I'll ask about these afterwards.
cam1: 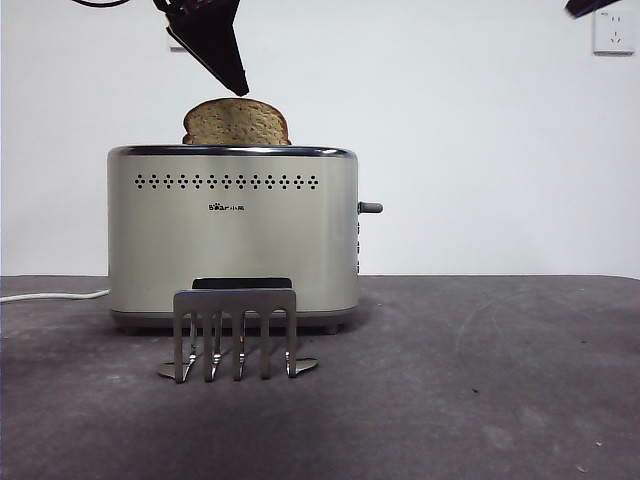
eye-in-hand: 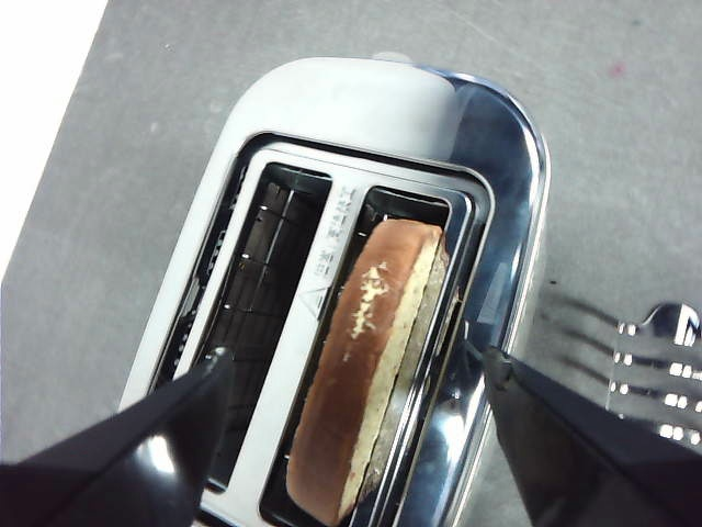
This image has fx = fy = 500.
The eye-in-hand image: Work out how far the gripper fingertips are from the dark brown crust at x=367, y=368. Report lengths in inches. 0.5
